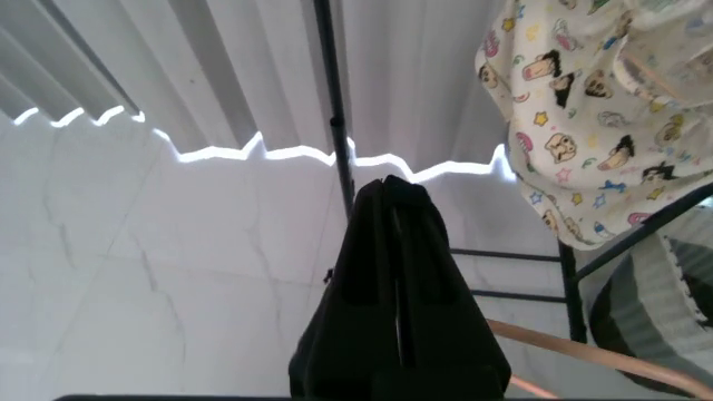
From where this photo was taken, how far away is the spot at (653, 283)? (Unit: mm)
838 millimetres
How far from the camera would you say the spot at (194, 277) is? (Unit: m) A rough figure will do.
1.26 metres
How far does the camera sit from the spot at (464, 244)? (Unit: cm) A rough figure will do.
131 centimetres
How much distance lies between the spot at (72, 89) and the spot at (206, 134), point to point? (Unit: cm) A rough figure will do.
63 centimetres
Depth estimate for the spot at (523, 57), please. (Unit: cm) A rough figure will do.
60 centimetres
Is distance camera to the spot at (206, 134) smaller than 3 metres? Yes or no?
yes
